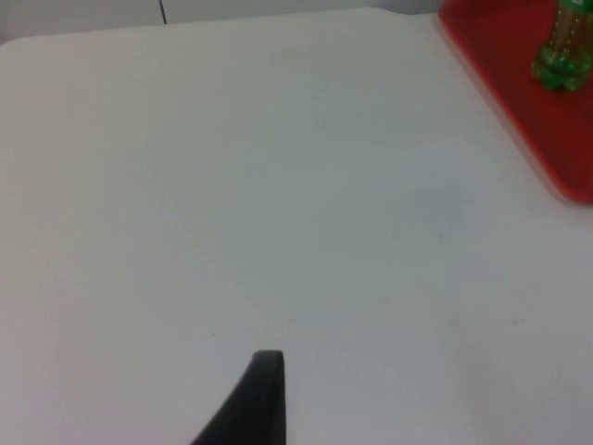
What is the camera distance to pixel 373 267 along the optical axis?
47.0 cm

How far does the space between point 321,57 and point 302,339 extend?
0.37m

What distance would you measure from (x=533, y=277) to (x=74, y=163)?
0.43 metres

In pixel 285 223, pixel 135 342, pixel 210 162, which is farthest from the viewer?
pixel 210 162

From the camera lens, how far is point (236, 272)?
1.536 ft

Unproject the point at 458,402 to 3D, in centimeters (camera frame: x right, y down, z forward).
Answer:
(10.9, 11.8, 39.6)

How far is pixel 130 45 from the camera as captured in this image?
0.68m

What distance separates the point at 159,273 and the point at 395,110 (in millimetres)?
298

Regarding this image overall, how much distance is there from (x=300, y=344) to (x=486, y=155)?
27.1cm

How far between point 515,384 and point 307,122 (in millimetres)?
321

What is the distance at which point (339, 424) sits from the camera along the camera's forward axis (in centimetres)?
38.8

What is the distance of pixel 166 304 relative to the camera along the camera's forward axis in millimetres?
450

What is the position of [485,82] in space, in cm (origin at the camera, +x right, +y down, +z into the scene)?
(19.7, -16.0, 61.1)

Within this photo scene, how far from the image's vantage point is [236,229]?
0.50 meters

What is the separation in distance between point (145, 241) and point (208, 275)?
0.07 meters

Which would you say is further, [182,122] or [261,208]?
[182,122]

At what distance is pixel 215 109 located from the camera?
0.60m

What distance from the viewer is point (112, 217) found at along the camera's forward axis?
50.8 centimetres

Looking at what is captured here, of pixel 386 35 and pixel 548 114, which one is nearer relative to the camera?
pixel 548 114

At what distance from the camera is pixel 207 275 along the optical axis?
467 millimetres

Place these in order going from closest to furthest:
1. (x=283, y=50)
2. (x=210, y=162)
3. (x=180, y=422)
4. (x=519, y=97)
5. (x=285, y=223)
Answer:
(x=180, y=422) < (x=285, y=223) < (x=210, y=162) < (x=519, y=97) < (x=283, y=50)

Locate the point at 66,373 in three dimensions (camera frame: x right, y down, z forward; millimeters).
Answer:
(-169, 101, 414)

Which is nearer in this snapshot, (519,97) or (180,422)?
(180,422)
